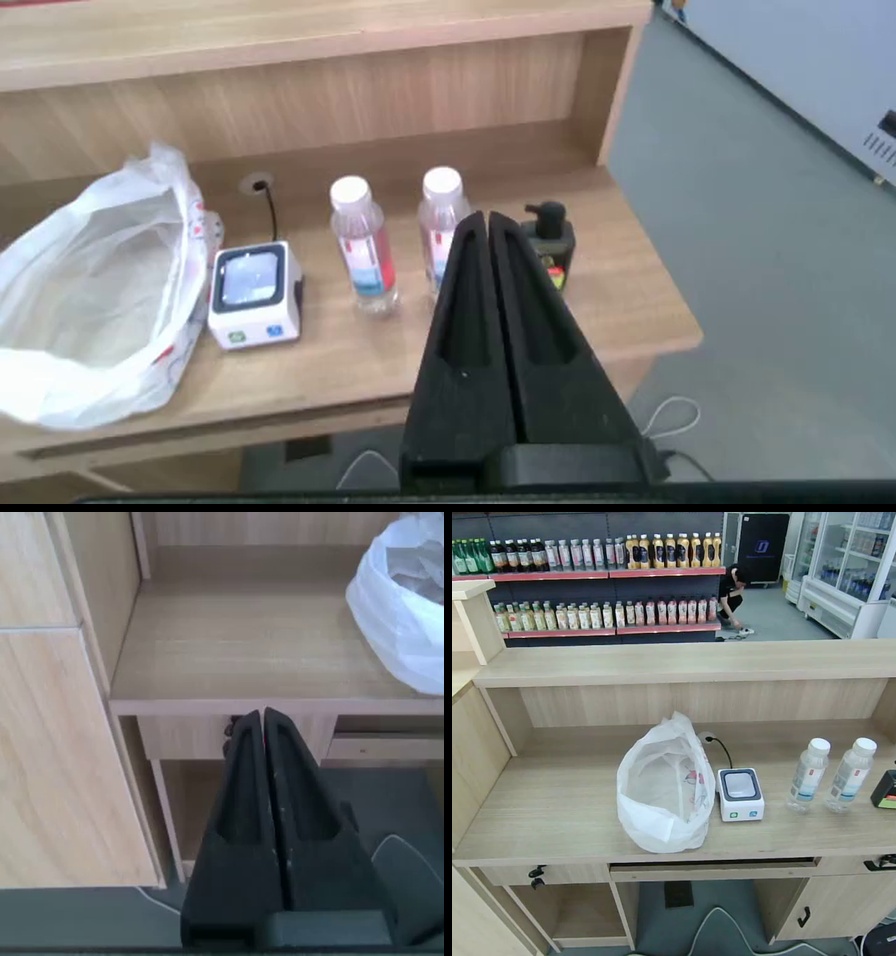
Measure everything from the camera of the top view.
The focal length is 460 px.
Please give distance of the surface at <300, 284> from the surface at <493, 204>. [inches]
Roughly 12.0 in.
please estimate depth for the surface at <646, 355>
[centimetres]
Estimated at 55.3 cm.
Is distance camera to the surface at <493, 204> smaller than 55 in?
Yes.
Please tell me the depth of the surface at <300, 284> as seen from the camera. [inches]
The depth is 23.1 in.
